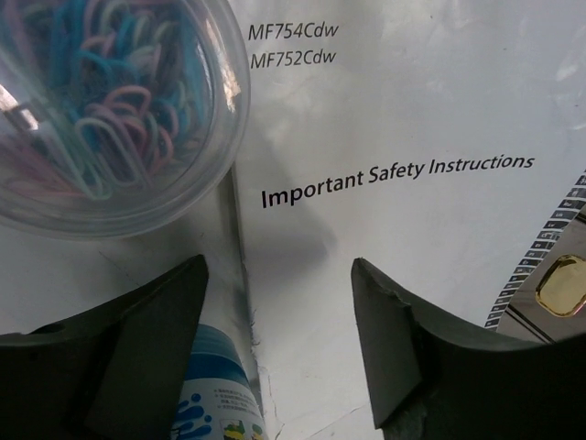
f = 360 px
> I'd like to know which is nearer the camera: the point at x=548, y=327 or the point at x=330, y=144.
point at x=330, y=144
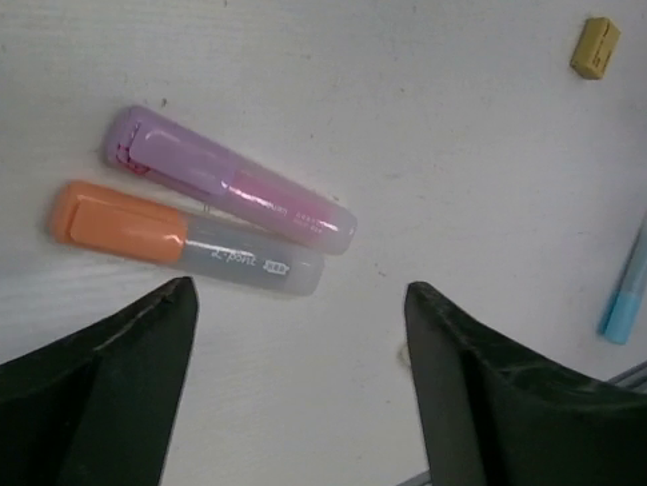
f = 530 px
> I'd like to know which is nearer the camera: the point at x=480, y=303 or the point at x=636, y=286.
point at x=480, y=303
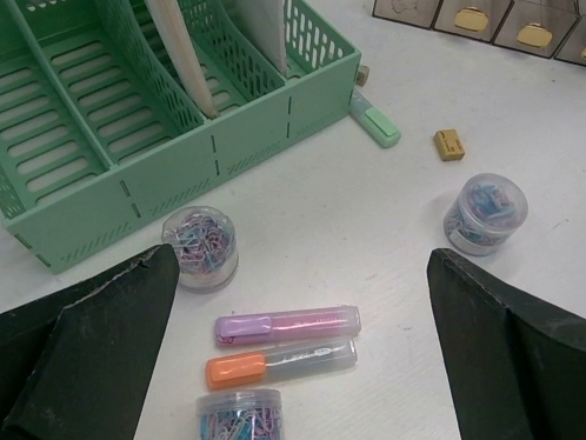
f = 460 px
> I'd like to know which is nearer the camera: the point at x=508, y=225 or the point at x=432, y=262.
point at x=432, y=262
